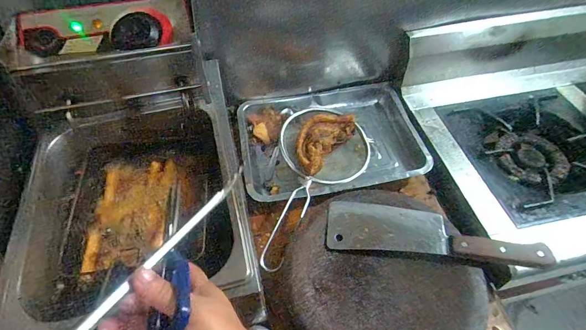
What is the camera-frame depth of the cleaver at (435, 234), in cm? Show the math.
Opposite edges: (326, 230), (550, 250)
Physical size parallel to the image plane: about 32.6 cm
Size in pixels = sqrt((550 - 326)^2 + (250 - 230)^2) = 225 px
Focal length: about 350 px
Distance = focal length * physical size / size in pixels = 350 * 32.6 / 225 = 50.7 cm
